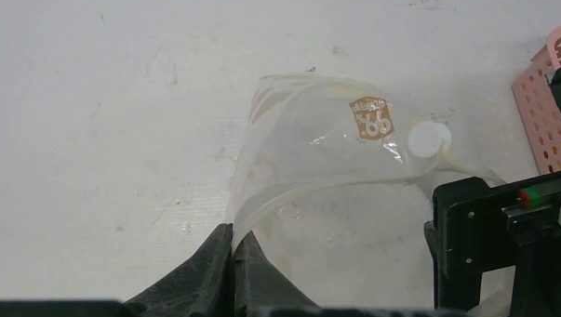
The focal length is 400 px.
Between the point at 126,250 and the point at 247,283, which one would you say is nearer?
the point at 247,283

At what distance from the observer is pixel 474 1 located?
19.37 inches

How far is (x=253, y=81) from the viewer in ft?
1.562

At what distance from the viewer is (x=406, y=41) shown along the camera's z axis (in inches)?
18.99

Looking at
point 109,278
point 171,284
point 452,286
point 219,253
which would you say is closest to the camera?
point 171,284

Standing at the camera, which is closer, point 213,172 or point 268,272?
point 268,272

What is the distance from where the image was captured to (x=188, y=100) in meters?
0.473

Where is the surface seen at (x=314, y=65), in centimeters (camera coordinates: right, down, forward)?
(3.8, -10.7, 47.9)

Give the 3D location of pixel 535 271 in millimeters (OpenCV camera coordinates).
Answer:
(112, 50, 182)

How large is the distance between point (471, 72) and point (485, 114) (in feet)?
0.169

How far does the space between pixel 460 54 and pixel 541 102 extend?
0.104m

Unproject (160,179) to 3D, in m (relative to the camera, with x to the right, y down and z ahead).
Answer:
(-0.137, 0.024, 0.449)

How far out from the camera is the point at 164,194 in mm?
444

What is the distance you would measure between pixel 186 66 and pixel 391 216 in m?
0.291

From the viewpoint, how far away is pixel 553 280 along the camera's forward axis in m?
0.184

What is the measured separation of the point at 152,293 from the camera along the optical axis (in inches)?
3.17

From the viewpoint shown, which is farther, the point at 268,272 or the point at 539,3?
the point at 539,3

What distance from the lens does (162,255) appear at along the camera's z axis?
0.426 meters

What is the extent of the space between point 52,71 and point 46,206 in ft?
0.564

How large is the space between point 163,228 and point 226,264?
0.350 metres

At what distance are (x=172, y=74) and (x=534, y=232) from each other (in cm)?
40.9

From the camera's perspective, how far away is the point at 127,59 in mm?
490

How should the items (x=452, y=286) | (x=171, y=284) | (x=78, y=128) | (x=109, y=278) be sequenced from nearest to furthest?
(x=171, y=284) < (x=452, y=286) < (x=109, y=278) < (x=78, y=128)
